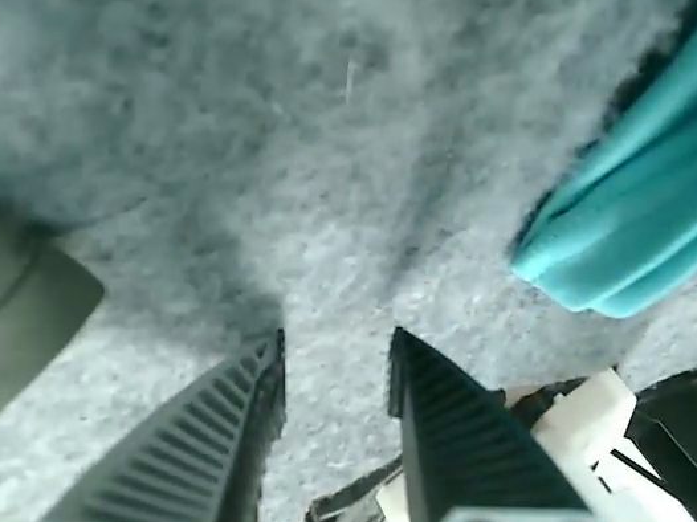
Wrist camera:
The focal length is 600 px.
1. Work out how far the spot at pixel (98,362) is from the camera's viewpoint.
10.5 centimeters
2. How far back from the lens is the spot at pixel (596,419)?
22.5 centimeters
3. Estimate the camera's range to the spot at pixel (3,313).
7.5 centimeters
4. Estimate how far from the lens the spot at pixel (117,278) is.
9.3 centimeters
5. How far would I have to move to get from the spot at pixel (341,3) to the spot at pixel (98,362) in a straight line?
7.2 centimeters
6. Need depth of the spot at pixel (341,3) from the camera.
7.5 centimeters
